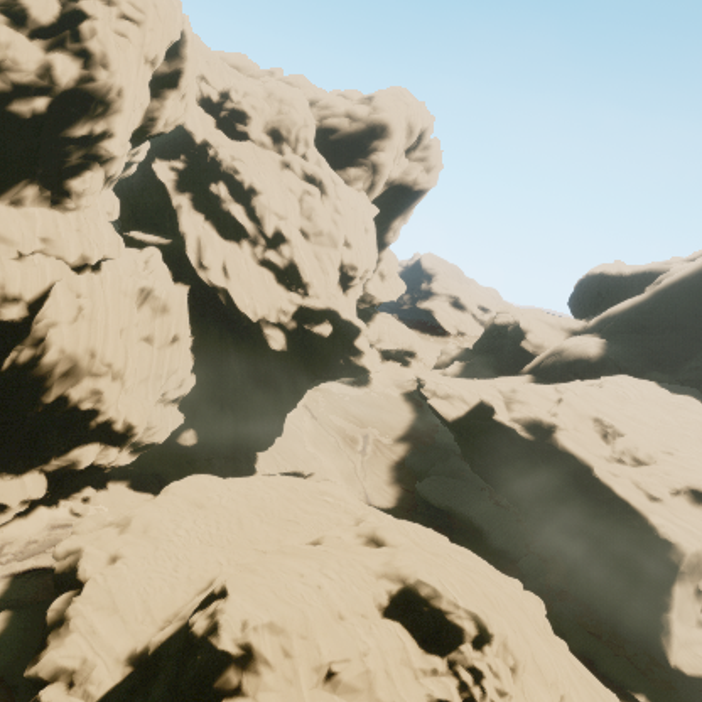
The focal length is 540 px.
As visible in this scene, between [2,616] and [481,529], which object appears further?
[481,529]

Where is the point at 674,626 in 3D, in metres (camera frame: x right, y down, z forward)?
(22.33, 19.17, 39.92)

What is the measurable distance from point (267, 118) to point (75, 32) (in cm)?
3319

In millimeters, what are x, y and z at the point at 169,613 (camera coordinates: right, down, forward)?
(-7878, 11243, 23055)

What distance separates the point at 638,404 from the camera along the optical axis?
5788 cm

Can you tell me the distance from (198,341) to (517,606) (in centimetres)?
3401

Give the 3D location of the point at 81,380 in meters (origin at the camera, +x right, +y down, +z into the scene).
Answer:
(-18.31, 1.96, 35.42)

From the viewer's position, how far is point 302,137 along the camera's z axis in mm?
65296

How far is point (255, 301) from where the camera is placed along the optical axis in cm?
5157

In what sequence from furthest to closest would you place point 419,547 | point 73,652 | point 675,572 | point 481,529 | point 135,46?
point 481,529
point 675,572
point 135,46
point 419,547
point 73,652

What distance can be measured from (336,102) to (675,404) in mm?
59203

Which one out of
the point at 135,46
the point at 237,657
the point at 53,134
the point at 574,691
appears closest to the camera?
the point at 237,657

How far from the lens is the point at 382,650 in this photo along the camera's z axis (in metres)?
19.3

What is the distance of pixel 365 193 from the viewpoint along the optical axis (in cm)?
7854

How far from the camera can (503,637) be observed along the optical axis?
2160cm

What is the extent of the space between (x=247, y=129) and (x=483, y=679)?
59.5 meters

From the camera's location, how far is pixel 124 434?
40.1 meters

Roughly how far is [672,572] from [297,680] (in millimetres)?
35328

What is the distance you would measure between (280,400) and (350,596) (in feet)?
115

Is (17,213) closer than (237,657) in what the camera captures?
No

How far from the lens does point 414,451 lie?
260ft

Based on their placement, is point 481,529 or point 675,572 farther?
point 481,529

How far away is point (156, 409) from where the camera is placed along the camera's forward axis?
1780 inches
